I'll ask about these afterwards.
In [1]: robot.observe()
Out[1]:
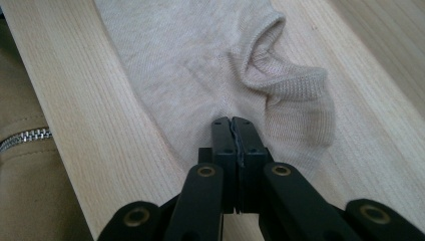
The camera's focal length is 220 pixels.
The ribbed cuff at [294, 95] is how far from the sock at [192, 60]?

approx 2.2 inches

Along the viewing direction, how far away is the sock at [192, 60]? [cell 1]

Approximately 4.6 inches.

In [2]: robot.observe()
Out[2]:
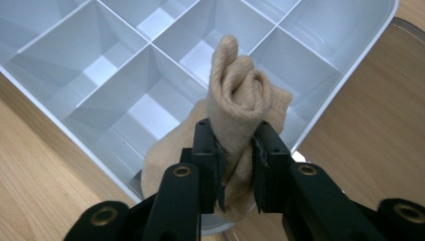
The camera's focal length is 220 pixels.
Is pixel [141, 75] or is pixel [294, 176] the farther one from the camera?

Pixel [141, 75], it's more distant.

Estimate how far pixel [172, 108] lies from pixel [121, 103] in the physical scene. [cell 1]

They're about 1.2 inches apart.

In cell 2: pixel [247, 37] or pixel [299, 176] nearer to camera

Pixel [299, 176] is closer.

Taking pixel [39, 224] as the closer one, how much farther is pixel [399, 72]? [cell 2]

By about 2.0 inches.

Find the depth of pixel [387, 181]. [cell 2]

Approximately 7.7 inches.

